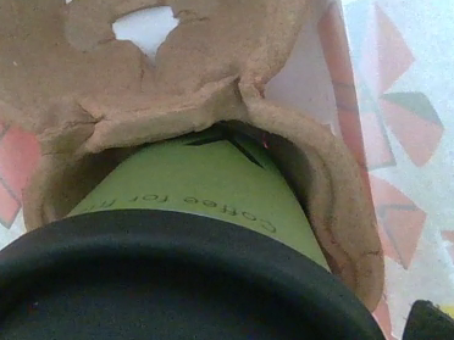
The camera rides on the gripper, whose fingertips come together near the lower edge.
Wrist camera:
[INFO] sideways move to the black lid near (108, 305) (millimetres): left by 10
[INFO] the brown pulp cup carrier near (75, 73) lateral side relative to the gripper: left
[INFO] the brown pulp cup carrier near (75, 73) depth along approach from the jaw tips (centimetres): 10.8
